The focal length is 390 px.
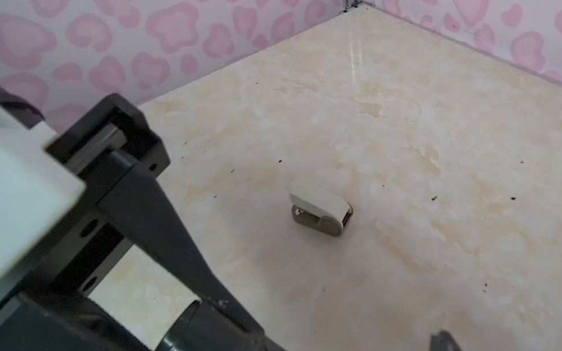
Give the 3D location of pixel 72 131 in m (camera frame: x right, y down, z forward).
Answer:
(-0.076, -0.017, 0.159)

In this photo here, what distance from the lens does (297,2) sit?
2.544 ft

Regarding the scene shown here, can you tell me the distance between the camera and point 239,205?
17.88 inches

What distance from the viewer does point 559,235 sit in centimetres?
33.9

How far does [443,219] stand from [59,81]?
0.599 meters

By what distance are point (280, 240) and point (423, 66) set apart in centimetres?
35.3

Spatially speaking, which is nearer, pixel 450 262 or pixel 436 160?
pixel 450 262

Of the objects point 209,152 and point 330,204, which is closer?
point 330,204

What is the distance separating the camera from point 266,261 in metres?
0.397

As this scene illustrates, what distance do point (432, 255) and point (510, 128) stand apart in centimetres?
21.1

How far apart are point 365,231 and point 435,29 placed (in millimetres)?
459

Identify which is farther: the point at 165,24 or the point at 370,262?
the point at 165,24

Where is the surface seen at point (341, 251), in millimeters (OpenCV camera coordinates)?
(62, 69, 384)

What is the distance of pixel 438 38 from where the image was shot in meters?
0.617

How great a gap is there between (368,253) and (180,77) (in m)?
0.515

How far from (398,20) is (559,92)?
318 millimetres

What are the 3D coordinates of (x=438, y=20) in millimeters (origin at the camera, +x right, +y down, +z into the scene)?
(291, -268, 652)

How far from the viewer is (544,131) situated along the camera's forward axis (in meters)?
0.428

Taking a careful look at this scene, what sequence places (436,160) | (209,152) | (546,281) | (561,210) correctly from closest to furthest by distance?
1. (546,281)
2. (561,210)
3. (436,160)
4. (209,152)

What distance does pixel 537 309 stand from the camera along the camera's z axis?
30.3 centimetres

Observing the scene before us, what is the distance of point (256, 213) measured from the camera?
44.0cm

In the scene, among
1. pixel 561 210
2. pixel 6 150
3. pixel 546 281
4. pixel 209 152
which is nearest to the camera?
pixel 6 150

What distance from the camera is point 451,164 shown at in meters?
0.426
